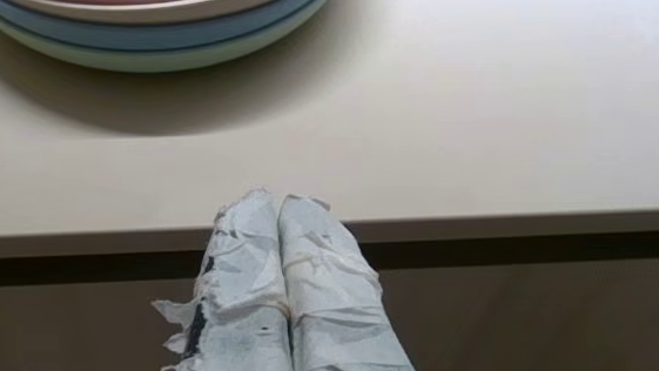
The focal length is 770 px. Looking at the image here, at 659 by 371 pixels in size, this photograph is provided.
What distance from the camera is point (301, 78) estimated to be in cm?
30.8

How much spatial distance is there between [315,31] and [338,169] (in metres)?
0.070

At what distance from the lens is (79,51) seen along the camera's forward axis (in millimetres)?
267

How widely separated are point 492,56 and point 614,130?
54 mm

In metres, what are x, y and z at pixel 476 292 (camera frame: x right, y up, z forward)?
(0.058, -0.044, 0.320)

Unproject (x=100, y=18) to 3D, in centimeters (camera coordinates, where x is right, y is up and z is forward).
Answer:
(-7.6, 5.5, 25.1)

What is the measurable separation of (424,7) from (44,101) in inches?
6.31

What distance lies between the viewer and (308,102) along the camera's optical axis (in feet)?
0.987

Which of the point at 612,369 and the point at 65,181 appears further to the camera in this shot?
the point at 612,369

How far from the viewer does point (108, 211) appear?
0.854ft

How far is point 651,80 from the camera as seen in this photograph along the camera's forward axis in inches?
12.85

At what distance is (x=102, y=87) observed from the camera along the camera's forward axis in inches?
11.58

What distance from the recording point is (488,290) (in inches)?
12.65

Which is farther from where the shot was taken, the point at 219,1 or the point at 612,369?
the point at 612,369

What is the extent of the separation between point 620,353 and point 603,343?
0.020 metres

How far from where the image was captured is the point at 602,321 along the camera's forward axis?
14.05 inches

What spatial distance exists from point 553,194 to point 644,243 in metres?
0.052

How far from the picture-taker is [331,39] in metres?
0.321

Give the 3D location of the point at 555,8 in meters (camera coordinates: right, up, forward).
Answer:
(0.091, 0.072, 0.342)

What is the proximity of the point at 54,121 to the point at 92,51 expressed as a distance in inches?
1.34
